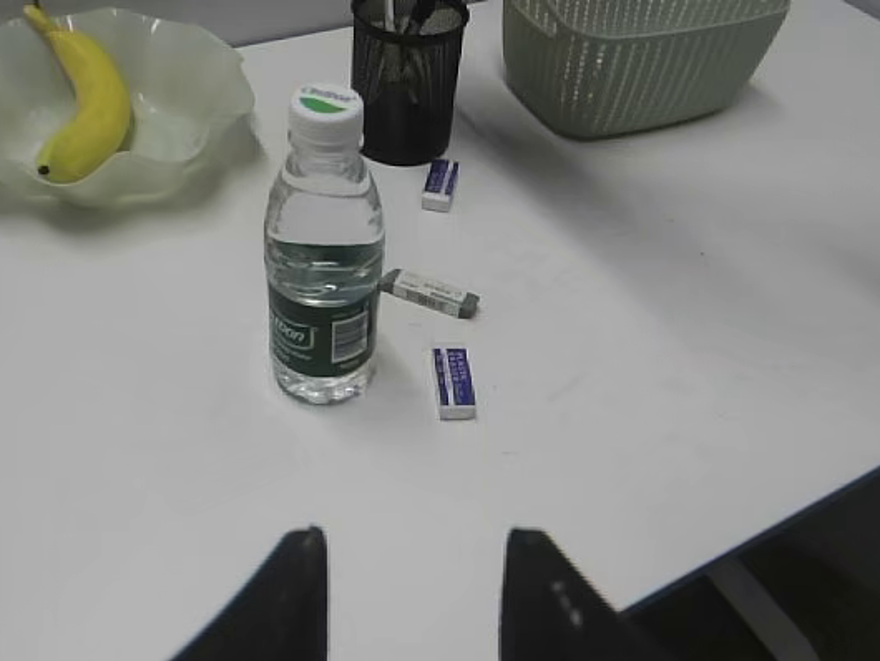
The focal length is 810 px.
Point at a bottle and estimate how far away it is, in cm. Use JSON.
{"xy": [322, 215], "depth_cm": 36.3}
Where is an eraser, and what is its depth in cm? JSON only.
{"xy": [455, 397], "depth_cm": 44.7}
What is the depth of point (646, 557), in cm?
39.9
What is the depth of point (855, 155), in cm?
65.5
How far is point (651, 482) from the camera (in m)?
0.43
